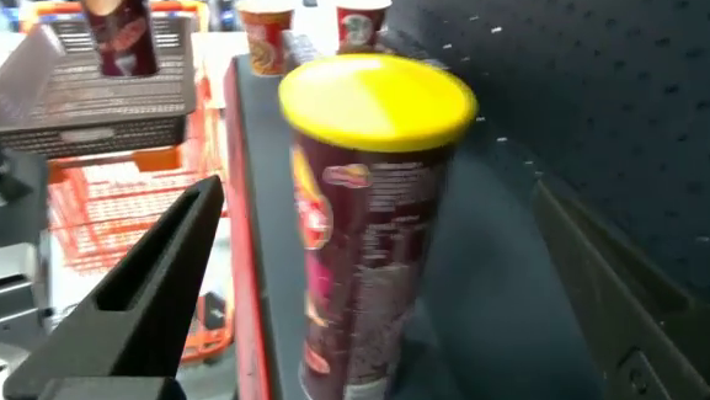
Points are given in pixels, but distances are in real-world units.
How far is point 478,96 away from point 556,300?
281 mm

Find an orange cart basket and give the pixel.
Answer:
(107,203)

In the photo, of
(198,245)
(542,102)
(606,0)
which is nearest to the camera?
(198,245)

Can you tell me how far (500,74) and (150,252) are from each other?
1.545ft

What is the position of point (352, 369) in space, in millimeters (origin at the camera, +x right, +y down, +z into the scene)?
(-1, 91, 214)

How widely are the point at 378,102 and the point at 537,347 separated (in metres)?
0.262

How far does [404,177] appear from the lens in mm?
136

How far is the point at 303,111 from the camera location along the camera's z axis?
13.6 centimetres

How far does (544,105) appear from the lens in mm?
411

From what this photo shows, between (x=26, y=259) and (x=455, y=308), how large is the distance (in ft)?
1.471

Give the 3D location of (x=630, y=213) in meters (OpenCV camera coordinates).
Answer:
(0.226, 0.011, 0.330)

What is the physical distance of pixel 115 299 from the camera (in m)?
0.081

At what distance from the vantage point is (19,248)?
1.430ft

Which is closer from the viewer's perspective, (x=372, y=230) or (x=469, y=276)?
(x=372, y=230)

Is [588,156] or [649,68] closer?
[649,68]

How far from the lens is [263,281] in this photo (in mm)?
334

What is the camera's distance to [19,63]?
0.819 m

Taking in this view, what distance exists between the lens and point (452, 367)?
0.962ft
